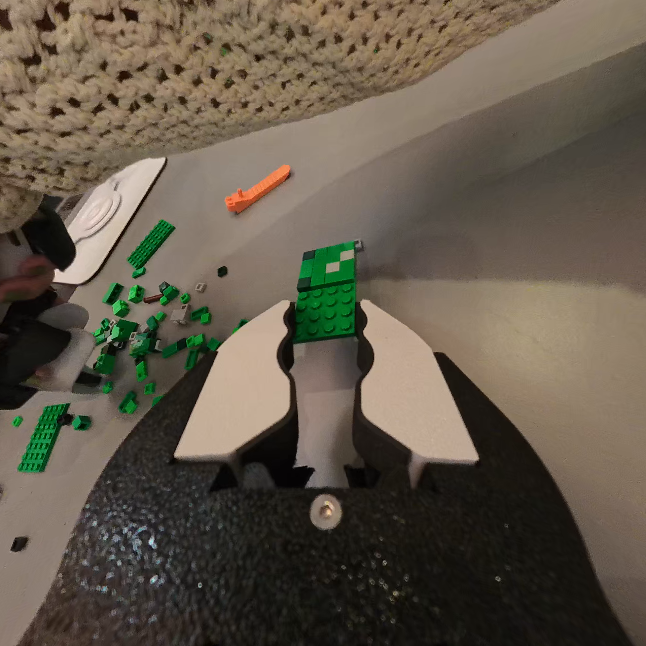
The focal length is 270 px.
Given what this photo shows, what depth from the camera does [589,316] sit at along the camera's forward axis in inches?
5.02

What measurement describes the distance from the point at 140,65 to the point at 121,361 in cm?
23.3

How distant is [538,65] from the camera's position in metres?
0.20

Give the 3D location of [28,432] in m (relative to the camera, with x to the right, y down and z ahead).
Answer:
(-0.283, 0.105, 0.261)

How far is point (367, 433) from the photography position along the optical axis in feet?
0.23

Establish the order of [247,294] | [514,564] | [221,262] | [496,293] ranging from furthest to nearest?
[221,262]
[247,294]
[496,293]
[514,564]

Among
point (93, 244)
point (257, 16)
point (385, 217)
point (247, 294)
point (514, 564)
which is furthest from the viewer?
point (93, 244)

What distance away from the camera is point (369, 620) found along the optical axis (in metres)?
0.04

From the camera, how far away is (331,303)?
135mm

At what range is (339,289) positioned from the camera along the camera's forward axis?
14.1 cm

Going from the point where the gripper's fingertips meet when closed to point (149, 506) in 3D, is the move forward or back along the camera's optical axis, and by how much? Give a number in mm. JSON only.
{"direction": "back", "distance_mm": 90}

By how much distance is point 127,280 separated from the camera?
305 mm

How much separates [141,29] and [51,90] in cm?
3.8

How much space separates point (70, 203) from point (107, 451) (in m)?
0.71

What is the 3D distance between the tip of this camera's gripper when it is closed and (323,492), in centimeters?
10.1

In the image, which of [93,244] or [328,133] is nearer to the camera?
[328,133]

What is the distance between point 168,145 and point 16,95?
48 mm

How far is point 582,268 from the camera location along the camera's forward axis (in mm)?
137

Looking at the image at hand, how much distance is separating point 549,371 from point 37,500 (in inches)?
14.47

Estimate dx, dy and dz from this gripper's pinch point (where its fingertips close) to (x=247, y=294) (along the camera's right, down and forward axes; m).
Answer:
(-0.063, -0.014, 0.078)

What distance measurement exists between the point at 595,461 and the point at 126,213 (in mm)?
504

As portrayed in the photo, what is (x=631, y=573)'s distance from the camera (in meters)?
0.09

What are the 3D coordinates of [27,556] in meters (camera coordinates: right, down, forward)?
(-0.217, 0.171, 0.199)

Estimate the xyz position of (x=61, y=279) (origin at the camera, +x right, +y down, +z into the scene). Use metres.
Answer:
(-0.351, -0.059, 0.364)

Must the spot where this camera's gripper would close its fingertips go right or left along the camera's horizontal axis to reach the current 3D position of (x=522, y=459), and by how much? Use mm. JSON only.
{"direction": "right", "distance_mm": 45}

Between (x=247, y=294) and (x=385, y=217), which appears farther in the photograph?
(x=247, y=294)

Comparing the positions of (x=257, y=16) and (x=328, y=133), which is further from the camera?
(x=328, y=133)
